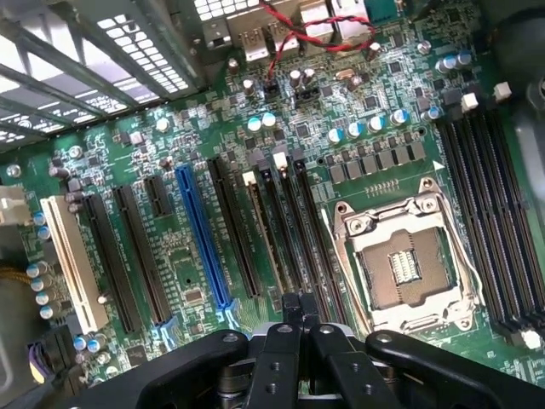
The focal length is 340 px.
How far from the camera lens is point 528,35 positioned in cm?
18.0

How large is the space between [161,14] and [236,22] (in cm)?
5.9

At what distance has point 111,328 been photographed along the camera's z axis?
8.49 inches

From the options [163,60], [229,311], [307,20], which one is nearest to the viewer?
[163,60]

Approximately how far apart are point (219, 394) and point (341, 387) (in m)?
0.040

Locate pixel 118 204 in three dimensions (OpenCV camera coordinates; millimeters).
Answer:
(-92, -3, 202)

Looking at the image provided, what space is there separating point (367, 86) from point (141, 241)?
0.171m

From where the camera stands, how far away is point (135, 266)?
209 mm

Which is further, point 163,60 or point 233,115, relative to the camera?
point 233,115

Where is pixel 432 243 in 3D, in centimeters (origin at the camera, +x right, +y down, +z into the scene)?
(10.1, 2.2, 20.9)

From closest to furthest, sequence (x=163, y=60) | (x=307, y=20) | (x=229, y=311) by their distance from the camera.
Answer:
1. (x=163, y=60)
2. (x=307, y=20)
3. (x=229, y=311)

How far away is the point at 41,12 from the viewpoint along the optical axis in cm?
10.5

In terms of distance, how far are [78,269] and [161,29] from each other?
14.7cm

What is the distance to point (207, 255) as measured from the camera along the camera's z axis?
0.203m

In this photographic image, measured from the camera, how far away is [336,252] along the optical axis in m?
0.203

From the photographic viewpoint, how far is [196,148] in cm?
21.0

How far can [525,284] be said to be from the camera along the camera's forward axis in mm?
209

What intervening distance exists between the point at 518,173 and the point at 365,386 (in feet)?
0.653

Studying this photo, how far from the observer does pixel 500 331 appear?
0.680 feet

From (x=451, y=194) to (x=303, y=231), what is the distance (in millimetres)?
97

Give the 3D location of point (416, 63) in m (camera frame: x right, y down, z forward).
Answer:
(0.090, -0.090, 0.207)

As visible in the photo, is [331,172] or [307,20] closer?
[307,20]
